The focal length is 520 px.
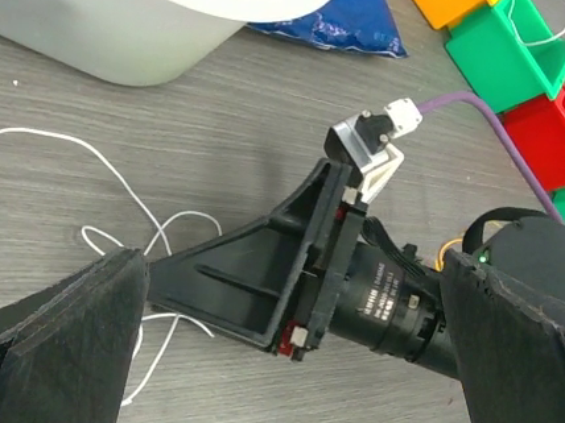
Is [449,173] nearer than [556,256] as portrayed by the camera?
No

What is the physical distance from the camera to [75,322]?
0.341 ft

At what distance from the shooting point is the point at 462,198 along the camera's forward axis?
535 mm

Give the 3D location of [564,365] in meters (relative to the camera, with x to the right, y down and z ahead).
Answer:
(0.045, 0.024, 0.080)

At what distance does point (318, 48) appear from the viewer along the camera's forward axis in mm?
468

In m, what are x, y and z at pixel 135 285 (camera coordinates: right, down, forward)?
(-0.039, 0.020, 0.141)

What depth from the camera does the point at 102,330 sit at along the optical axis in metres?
0.12

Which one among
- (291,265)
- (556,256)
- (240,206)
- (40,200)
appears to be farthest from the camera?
(240,206)

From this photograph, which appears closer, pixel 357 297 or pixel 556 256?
pixel 556 256

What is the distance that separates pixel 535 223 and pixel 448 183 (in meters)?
0.31

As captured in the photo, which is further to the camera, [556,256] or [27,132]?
[27,132]

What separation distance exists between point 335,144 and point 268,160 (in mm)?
93

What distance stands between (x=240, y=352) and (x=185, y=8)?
22.8 centimetres

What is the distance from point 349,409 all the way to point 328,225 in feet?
0.65

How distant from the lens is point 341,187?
26.4 centimetres

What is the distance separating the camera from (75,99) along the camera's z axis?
0.34 metres

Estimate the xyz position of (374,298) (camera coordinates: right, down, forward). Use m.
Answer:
(0.049, 0.046, 0.276)

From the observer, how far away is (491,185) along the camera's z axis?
570mm

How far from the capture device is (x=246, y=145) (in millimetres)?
399

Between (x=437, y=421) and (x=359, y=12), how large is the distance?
1.201 feet

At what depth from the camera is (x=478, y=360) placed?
0.12 meters

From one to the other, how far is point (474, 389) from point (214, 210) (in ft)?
0.89

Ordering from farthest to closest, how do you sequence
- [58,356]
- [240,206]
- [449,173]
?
[449,173] → [240,206] → [58,356]
